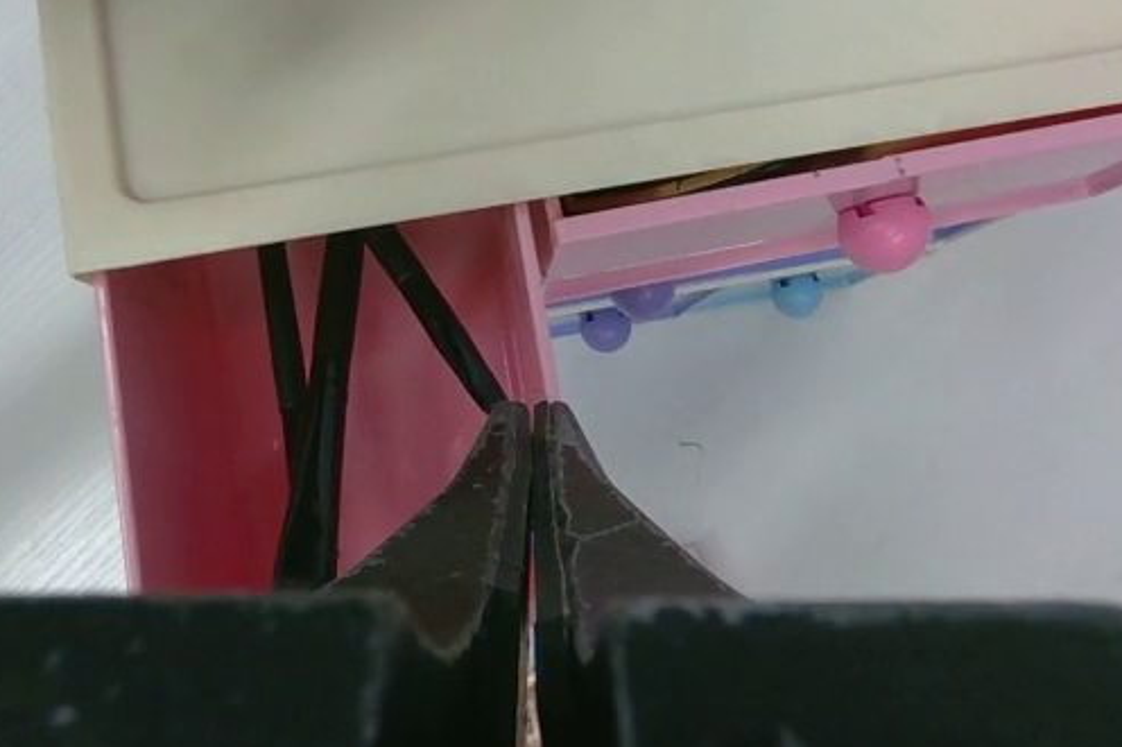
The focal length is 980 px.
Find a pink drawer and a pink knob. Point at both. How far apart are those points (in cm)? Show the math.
Pink drawer: pixel (1068, 159), depth ~ 19.0 cm
Pink knob: pixel (887, 225), depth ~ 20.2 cm
Offset across the image ~ 3.4 cm
Depth offset = 20.2 - 19.0 = 1.2 cm
Straight-line distance = sqrt(offset across the image**2 + depth offset**2) = sqrt(3.4**2 + 1.2**2) = 3.6 cm
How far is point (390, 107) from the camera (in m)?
0.164
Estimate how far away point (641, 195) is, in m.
0.167
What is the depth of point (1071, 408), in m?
0.409
